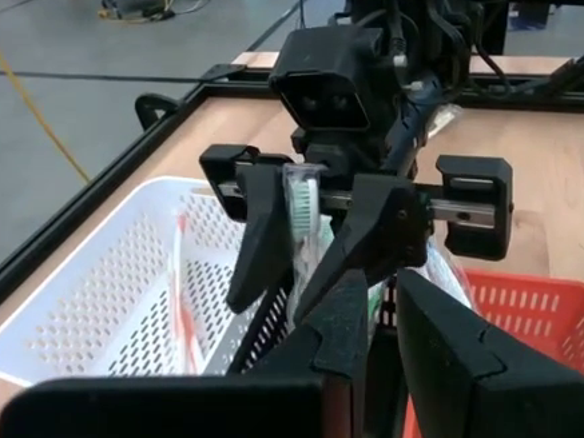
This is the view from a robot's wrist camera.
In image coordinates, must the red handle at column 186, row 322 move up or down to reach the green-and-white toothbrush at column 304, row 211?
up
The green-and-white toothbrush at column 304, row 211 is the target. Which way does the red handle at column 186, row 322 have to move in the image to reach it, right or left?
right
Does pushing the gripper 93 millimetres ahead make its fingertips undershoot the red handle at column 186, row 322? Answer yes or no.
Yes.
